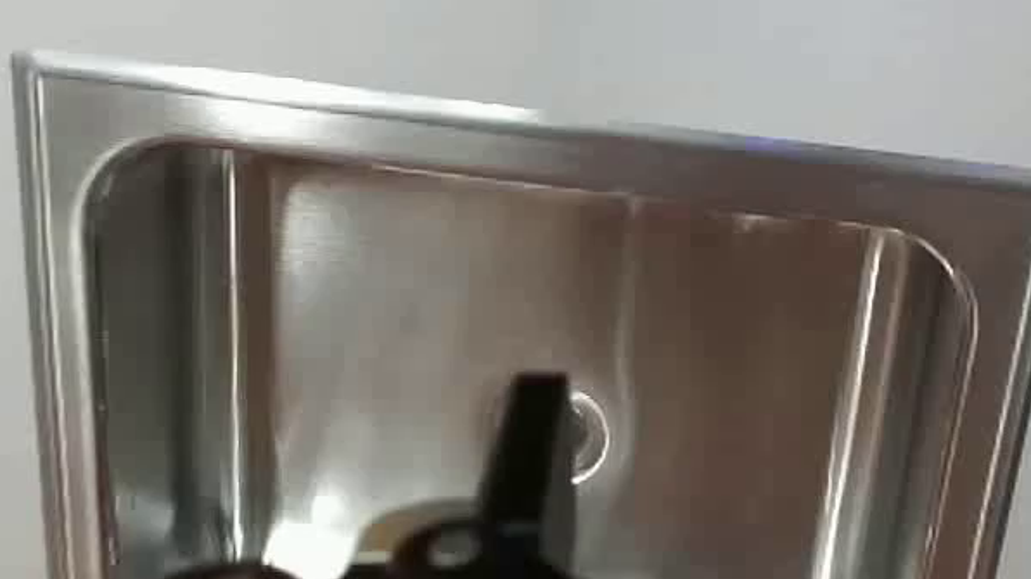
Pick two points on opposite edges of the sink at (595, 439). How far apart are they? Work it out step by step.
Actual size: about 47.9 cm
Edges: (34, 381), (1015, 484)
Size in the image = sqrt((1015 - 34)^2 + (484 - 381)^2) = 986 px
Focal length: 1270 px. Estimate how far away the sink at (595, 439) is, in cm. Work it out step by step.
Distance = focal length * actual size / size in the image = 1270 * 47.9 / 986 = 61.7 cm
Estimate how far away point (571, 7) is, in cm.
55.1
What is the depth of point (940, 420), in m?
0.61
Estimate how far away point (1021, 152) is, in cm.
54.9
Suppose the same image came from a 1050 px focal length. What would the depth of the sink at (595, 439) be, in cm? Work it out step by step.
Distance = focal length * actual size / size in the image = 1050 * 47.9 / 986 = 51.0 cm
